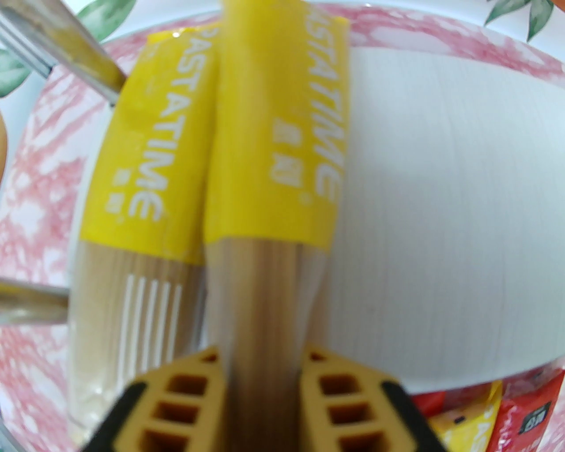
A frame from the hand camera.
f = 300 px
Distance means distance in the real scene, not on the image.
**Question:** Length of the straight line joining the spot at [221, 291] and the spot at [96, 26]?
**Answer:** Somewhere around 48.8 centimetres.

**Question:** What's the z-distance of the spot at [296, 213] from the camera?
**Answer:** Roughly 9.7 centimetres.

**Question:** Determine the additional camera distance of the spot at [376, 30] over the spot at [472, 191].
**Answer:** About 11.6 centimetres.

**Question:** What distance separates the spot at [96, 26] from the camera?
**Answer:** Depth: 33.7 centimetres.

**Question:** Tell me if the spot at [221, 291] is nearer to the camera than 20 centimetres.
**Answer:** yes

